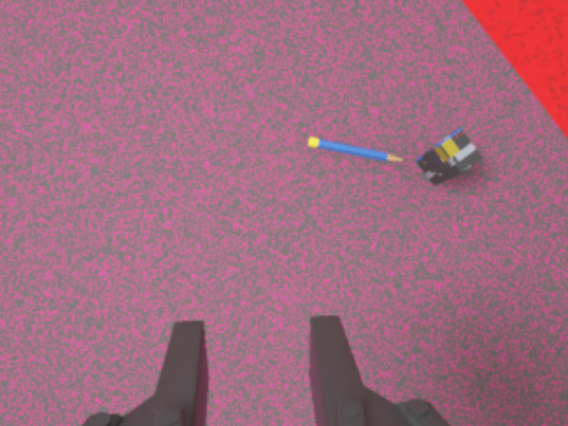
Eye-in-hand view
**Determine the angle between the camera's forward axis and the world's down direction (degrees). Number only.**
5

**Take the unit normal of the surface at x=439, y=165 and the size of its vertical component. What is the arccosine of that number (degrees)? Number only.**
90

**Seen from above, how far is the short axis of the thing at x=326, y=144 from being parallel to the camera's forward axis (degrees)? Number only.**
12

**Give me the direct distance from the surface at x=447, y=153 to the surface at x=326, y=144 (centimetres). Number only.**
11.0

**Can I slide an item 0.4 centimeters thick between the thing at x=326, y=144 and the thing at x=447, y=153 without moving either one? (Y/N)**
Y

